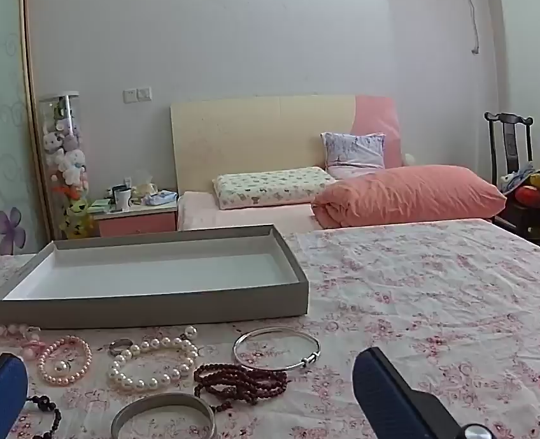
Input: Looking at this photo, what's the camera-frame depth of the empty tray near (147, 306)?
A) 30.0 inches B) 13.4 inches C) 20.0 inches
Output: B)
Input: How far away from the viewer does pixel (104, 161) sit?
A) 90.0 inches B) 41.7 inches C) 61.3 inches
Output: A)
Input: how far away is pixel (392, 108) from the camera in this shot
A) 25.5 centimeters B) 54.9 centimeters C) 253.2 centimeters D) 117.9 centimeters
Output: C)
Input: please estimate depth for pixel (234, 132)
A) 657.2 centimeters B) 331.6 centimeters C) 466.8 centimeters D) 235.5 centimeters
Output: D)
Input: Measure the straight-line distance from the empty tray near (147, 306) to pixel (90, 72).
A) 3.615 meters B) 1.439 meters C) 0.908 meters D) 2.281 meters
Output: D)
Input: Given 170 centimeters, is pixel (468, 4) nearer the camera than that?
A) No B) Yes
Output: A)
